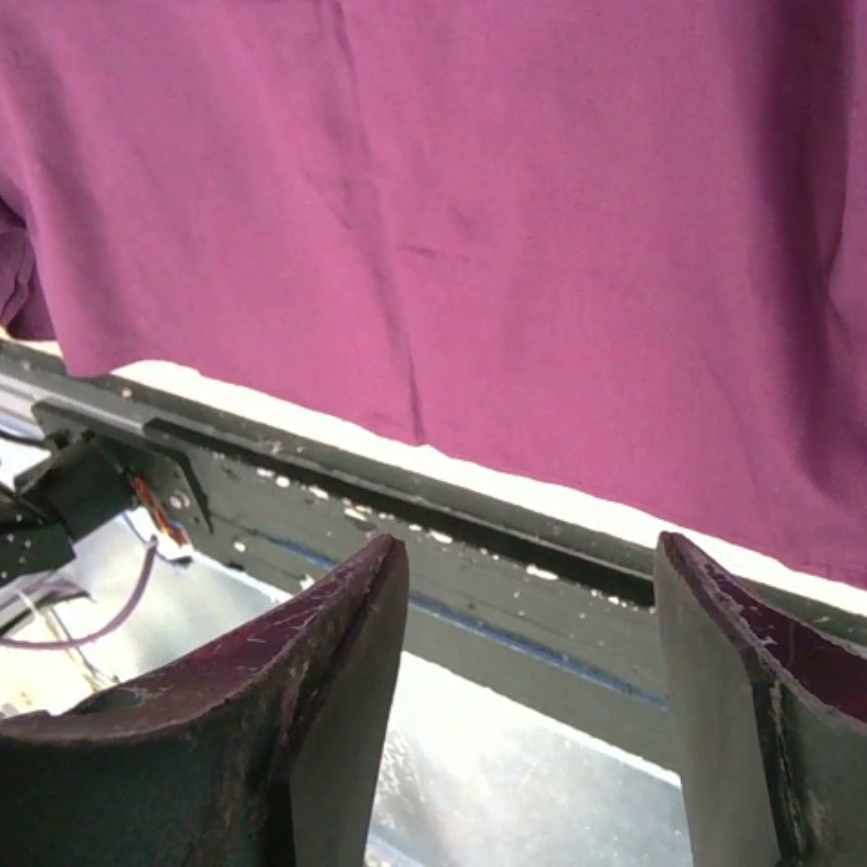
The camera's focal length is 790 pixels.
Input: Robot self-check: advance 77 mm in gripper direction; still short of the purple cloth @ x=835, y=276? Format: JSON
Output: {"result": true}
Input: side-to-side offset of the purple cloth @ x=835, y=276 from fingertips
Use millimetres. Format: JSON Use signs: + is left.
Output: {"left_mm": -86}
